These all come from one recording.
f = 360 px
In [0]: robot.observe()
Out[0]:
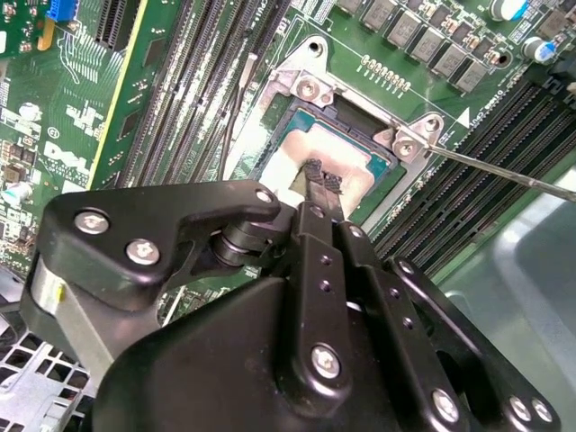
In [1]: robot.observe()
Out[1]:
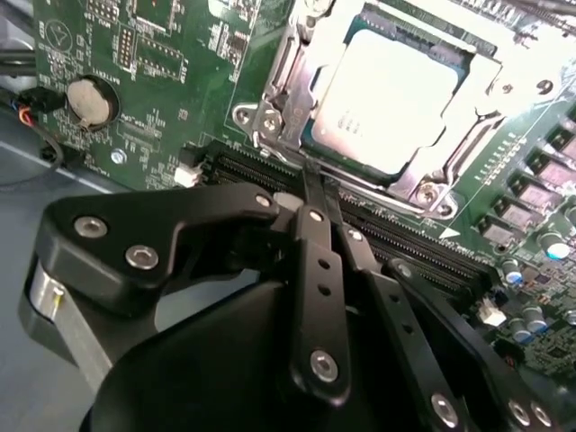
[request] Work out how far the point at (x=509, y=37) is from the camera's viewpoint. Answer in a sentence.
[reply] Looking through the camera, the point at (x=509, y=37) is about 113 millimeters away.
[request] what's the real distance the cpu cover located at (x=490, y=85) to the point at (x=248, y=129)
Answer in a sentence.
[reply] The real-world distance between the cpu cover located at (x=490, y=85) and the point at (x=248, y=129) is approximately 90 millimeters.
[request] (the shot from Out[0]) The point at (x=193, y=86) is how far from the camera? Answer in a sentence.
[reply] The estimated depth of the point at (x=193, y=86) from the camera is 141 millimeters.
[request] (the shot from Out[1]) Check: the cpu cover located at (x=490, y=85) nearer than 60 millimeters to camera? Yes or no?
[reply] no
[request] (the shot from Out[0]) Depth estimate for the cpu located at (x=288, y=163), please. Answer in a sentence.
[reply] The cpu located at (x=288, y=163) has a depth from the camera of 150 millimeters.
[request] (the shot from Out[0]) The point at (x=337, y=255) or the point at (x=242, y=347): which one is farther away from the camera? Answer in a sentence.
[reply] As for the point at (x=337, y=255) and the point at (x=242, y=347), the farther away is the point at (x=337, y=255).
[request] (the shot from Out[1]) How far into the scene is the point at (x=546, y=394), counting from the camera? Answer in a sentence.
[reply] The point at (x=546, y=394) appears at a camera distance of 187 millimeters.
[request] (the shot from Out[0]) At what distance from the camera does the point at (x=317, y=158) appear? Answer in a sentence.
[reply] The point at (x=317, y=158) is at a depth of 149 millimeters.
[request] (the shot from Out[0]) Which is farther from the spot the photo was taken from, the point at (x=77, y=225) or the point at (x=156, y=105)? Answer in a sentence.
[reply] Between the point at (x=156, y=105) and the point at (x=77, y=225), the one that lies farther from the camera is the point at (x=156, y=105).
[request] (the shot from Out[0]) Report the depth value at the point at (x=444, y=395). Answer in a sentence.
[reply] The camera sees the point at (x=444, y=395) at a depth of 67 millimeters.
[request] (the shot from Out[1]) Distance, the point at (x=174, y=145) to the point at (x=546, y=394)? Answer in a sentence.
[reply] The 3D distance between the point at (x=174, y=145) and the point at (x=546, y=394) comes to 229 millimeters.
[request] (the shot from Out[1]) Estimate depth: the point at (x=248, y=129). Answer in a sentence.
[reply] Seen from the camera, the point at (x=248, y=129) lies at a depth of 150 millimeters.
